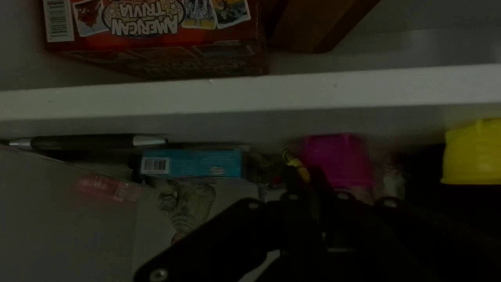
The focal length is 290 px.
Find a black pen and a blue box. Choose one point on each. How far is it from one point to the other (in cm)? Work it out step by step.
Black pen: at (86, 141), depth ≈ 22.2 cm
Blue box: at (191, 162), depth ≈ 23.5 cm
Difference across the image ≈ 8.1 cm
Depth difference = 23.5 − 22.2 = 1.3 cm
Straight-line distance = √(difference across the image² + depth difference²) = √(8.1² + 1.3²) = 8.2 cm
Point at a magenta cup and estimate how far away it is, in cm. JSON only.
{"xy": [338, 158], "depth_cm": 19.8}
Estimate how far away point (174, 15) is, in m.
0.34
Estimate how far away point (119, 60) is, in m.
0.39
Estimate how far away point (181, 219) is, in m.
0.37
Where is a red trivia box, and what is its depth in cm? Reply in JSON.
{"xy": [156, 35], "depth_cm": 34.1}
